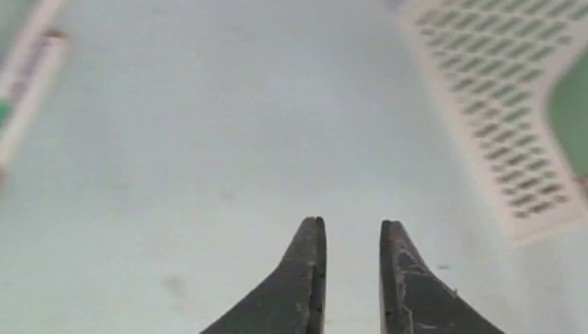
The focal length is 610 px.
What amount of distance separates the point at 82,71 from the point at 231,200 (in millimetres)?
118

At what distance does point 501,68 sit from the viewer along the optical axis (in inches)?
20.72

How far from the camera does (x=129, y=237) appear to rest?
13.90 inches

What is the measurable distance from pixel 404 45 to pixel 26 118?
0.359 m

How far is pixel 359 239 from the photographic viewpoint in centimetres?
12.6

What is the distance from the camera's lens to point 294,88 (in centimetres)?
47.4

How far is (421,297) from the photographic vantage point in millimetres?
93

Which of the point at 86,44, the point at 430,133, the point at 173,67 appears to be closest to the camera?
the point at 86,44

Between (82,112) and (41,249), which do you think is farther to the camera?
(82,112)

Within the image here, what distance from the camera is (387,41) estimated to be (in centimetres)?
56.9

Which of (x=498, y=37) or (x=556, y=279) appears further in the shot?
(x=556, y=279)

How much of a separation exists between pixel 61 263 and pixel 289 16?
0.270 m

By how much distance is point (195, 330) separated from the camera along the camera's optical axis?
1.163ft

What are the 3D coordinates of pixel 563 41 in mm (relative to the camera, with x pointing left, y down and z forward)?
(-224, -105, 481)

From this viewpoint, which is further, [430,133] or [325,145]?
[430,133]

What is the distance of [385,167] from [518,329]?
19.1 cm

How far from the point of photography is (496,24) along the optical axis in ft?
1.700

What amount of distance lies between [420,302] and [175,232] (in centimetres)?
29.4

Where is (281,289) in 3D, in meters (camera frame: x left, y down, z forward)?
(0.002, 0.020, 0.100)

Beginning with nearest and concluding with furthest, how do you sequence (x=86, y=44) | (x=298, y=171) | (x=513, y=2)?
1. (x=86, y=44)
2. (x=298, y=171)
3. (x=513, y=2)

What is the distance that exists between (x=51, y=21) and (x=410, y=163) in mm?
296

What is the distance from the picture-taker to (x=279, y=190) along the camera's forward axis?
0.428 metres

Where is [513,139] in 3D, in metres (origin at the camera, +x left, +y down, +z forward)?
(-0.201, -0.025, 0.535)
